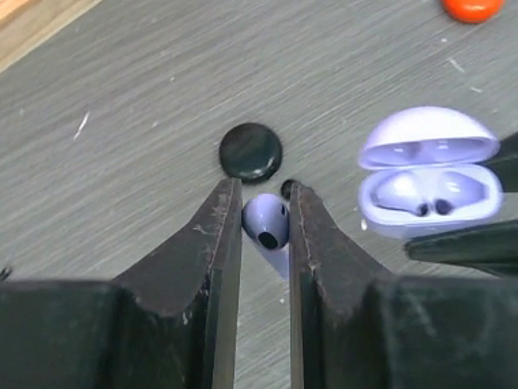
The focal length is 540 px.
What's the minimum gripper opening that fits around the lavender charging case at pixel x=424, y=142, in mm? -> Somewhere near 42 millimetres.
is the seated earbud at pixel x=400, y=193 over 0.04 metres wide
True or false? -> False
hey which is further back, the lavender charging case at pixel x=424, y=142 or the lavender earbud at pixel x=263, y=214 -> That's the lavender charging case.
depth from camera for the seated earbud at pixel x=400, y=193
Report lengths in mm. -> The depth is 184 millimetres.
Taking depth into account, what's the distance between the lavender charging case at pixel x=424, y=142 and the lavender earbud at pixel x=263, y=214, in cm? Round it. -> 7 centimetres or so.
